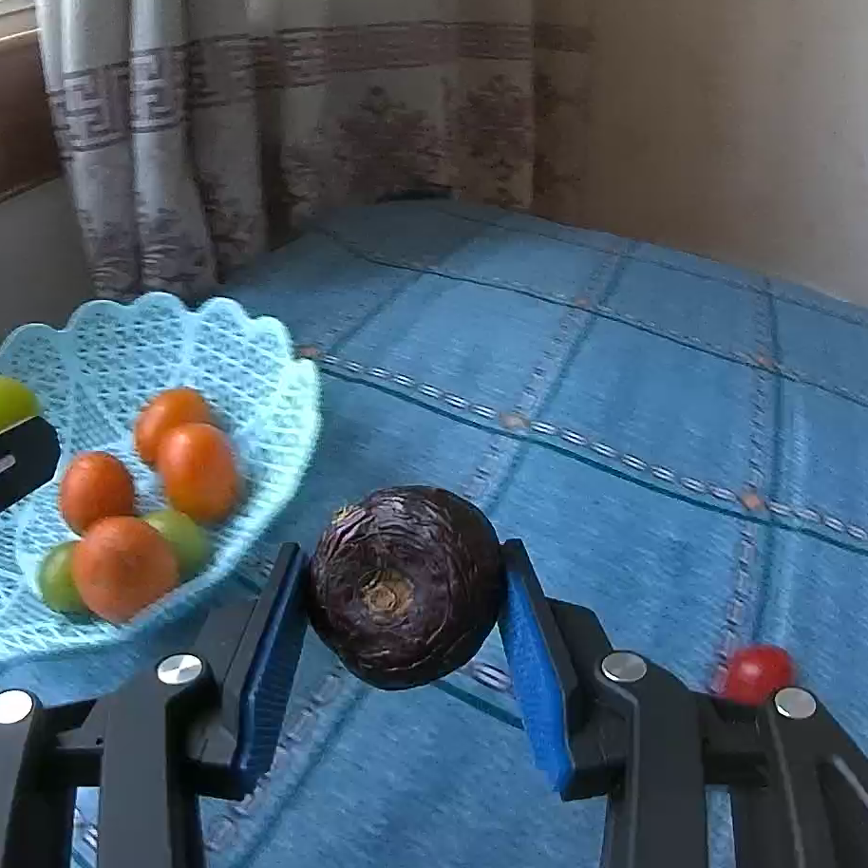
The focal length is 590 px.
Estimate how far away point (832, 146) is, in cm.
75.0
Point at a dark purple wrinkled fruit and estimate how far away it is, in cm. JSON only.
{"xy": [405, 585], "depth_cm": 10.6}
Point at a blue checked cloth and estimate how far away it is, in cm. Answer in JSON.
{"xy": [741, 466], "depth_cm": 26.1}
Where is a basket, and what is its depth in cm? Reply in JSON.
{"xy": [180, 343], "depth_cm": 29.9}
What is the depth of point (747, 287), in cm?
41.6
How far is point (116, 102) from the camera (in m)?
0.276
